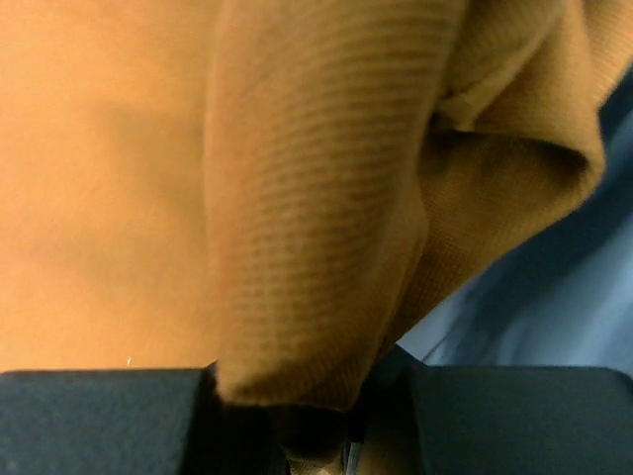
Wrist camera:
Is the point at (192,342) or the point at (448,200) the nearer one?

The point at (448,200)

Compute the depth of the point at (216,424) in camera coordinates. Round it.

4cm

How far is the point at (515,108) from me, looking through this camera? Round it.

8cm

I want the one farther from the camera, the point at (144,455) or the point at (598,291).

The point at (598,291)

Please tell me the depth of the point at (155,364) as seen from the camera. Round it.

15cm

